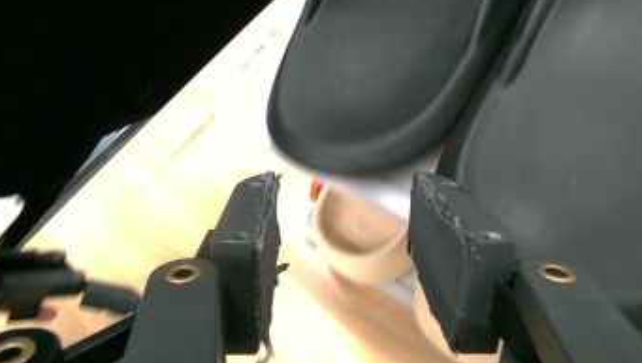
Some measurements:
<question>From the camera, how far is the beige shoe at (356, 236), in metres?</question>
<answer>It's about 0.301 metres away.</answer>
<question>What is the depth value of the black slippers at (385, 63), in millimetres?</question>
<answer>Looks like 203 millimetres.</answer>
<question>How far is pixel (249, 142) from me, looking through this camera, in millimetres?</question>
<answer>About 435 millimetres.</answer>
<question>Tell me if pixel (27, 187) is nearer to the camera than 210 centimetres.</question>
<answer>Yes</answer>
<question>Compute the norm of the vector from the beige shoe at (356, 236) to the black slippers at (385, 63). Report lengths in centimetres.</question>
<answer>It's about 13.9 centimetres.</answer>
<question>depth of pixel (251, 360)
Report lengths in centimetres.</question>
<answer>I'd estimate 31.7 centimetres.</answer>
